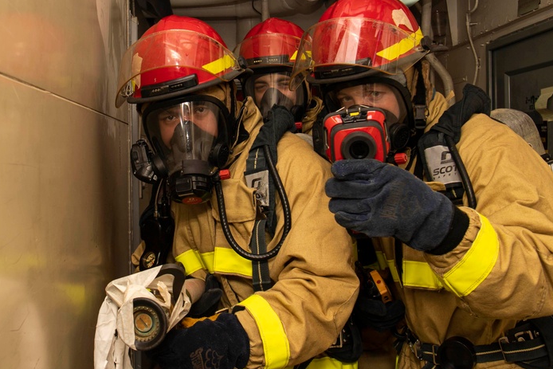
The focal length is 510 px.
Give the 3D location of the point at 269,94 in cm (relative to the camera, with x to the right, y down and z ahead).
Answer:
(-4, -52, 296)

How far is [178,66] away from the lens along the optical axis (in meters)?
1.68

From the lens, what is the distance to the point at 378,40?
67.1 inches

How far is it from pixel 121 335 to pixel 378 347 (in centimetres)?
136

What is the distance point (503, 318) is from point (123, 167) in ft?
5.74

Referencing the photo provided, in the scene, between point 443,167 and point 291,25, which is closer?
point 443,167

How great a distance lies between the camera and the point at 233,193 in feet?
5.52

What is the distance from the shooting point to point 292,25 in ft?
10.5

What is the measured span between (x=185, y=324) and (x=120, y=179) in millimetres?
1156

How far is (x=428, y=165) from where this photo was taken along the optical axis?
158 cm

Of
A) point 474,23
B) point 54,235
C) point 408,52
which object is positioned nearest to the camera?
point 54,235

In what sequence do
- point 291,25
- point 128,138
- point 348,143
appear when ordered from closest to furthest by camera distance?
point 348,143 → point 128,138 → point 291,25

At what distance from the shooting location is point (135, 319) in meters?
1.12

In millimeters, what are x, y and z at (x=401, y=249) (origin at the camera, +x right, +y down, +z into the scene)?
(405, 214, 1685)

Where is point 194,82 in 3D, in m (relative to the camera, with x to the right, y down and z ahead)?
(-0.28, -0.34, 1.68)

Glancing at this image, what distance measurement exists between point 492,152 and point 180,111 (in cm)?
97

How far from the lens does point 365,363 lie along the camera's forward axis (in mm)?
2191

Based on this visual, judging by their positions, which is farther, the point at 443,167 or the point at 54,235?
the point at 443,167

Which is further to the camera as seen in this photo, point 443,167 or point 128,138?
point 128,138

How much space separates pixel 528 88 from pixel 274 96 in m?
1.72

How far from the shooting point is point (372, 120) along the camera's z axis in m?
1.39

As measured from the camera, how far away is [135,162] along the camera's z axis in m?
1.76

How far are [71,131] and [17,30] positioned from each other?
1.44ft
